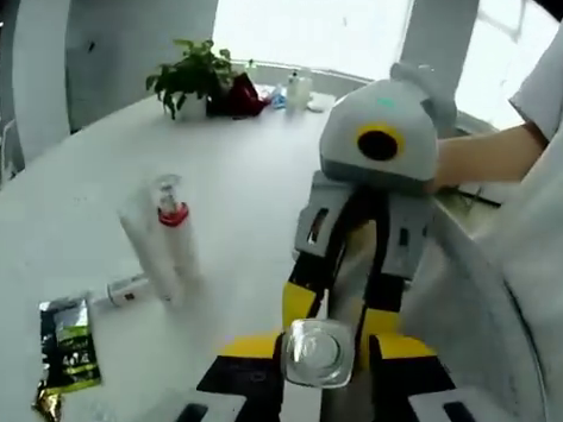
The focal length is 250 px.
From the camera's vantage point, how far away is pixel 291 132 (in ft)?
3.016

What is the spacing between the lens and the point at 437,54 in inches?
66.21

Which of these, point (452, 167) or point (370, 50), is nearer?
point (452, 167)

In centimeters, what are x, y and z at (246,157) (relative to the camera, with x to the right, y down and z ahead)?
(-10.1, -15.3, 71.1)

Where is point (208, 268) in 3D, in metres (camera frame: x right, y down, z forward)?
(-0.118, 0.090, 0.387)

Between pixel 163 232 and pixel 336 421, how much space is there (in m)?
0.303

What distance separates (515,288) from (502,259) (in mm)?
33

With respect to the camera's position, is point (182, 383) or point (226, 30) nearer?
point (182, 383)

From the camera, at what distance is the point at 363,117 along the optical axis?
12.4cm

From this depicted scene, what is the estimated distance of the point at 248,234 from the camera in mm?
458

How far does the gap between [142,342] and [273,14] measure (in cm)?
250.1

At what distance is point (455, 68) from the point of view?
1702 millimetres

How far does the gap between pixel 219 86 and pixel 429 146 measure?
930 mm

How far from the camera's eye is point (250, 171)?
2.126 feet

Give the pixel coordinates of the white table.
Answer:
(37, 232)

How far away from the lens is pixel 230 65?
921 millimetres

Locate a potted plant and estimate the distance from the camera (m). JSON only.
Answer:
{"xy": [195, 73], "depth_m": 0.815}

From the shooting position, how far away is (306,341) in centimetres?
9.3

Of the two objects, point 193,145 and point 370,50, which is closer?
point 193,145
